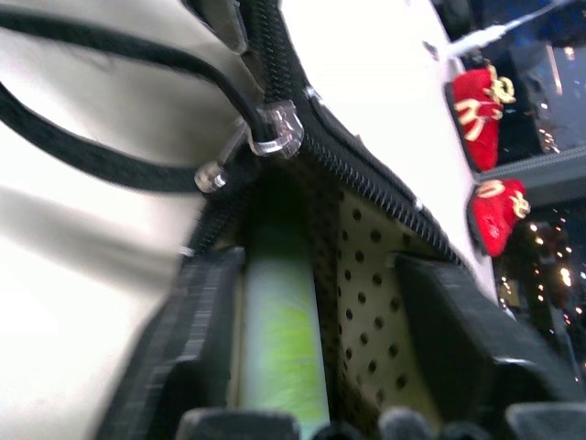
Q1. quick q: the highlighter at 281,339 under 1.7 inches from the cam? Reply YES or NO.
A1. NO

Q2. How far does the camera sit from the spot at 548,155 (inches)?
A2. 32.6

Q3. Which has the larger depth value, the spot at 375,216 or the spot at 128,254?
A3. spot at 128,254

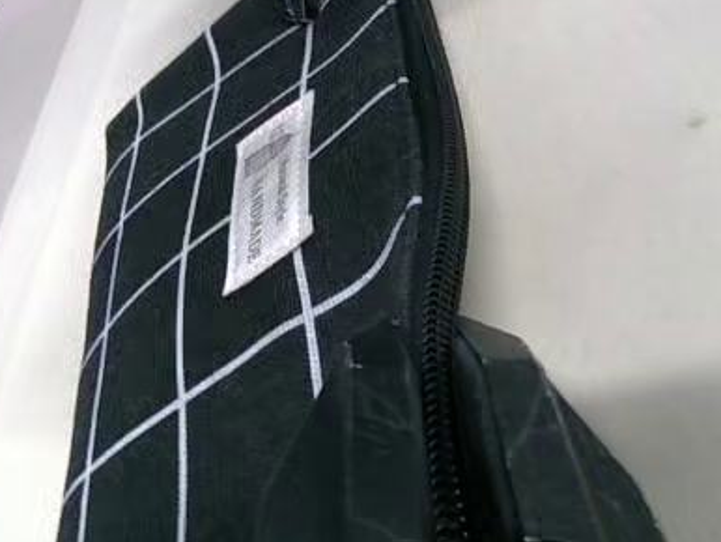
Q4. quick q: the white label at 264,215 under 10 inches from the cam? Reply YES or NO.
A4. YES

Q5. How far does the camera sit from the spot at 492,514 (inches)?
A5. 2.6

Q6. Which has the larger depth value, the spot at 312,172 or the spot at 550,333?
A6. spot at 312,172

